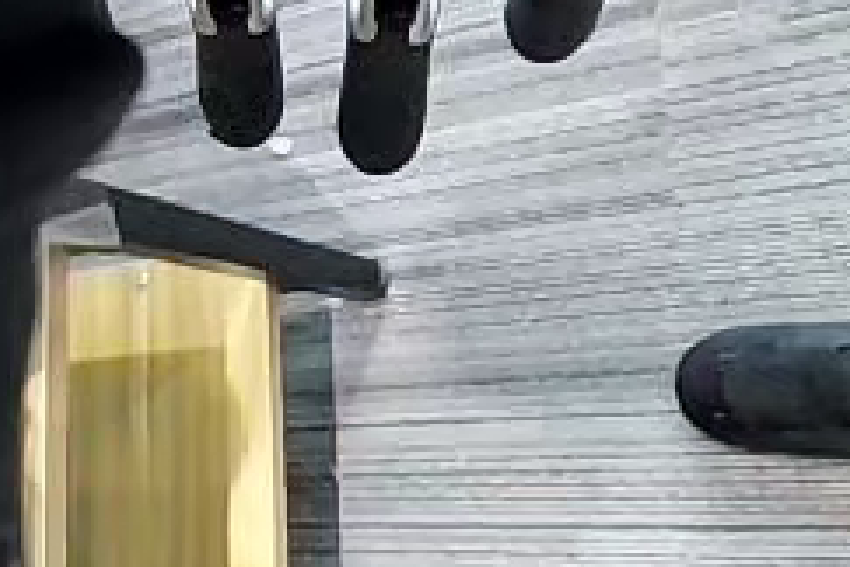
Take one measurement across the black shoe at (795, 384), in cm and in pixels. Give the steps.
Physical span: about 6.3 cm
Opposite edges: (795, 323), (795, 453)
Span in the image = 453 - 323 = 130 px
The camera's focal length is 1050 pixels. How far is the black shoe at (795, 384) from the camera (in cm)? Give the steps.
Distance = focal length * physical span / span in the image = 1050 * 6.3 / 130 = 50.9 cm
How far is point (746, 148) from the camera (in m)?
0.562
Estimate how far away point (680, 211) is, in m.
0.575
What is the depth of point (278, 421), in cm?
58.9
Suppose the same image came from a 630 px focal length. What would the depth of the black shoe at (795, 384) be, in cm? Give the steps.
Distance = focal length * physical span / span in the image = 630 * 6.3 / 130 = 30.5 cm
